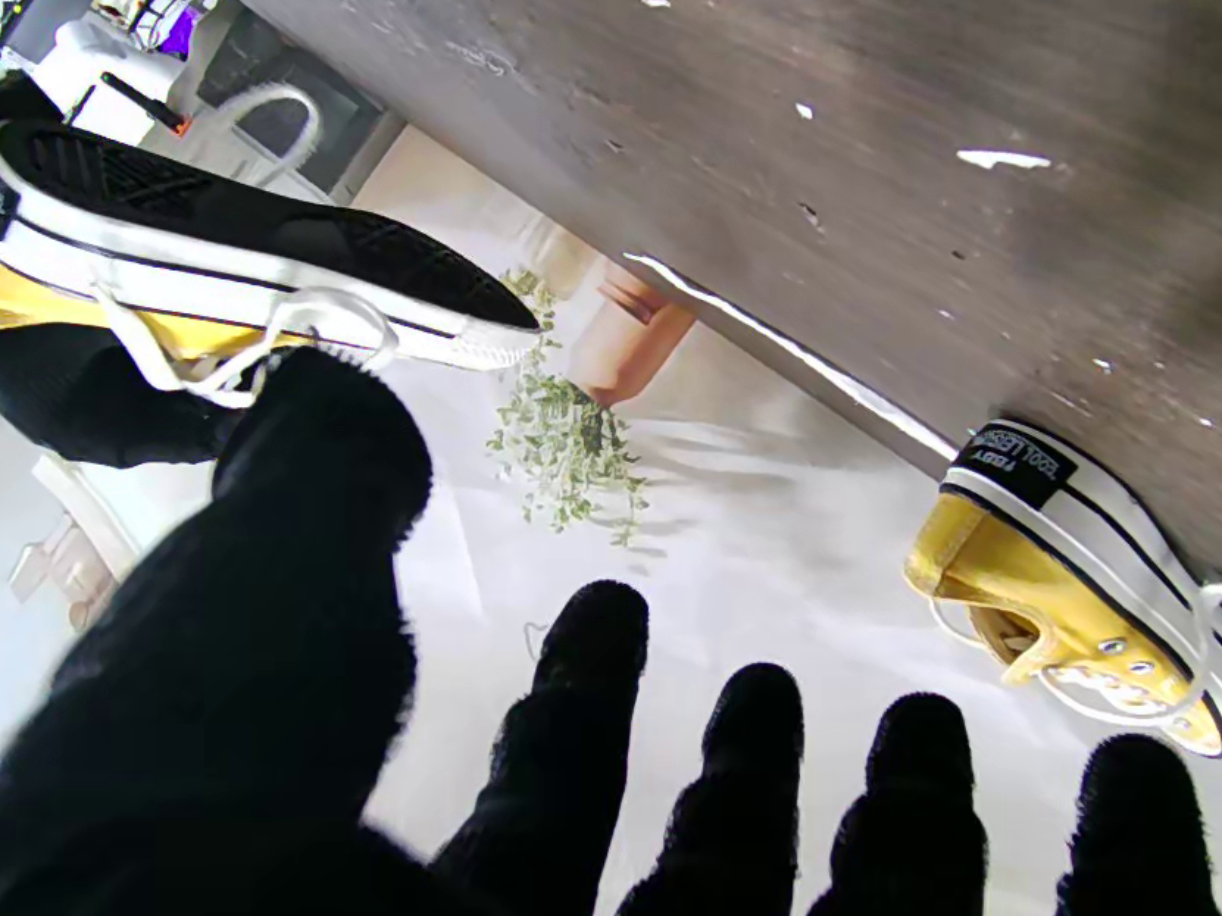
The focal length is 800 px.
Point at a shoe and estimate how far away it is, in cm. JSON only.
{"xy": [1046, 557], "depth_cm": 24.7}
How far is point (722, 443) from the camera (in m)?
0.585
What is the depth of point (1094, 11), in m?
0.090
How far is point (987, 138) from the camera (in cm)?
13.2
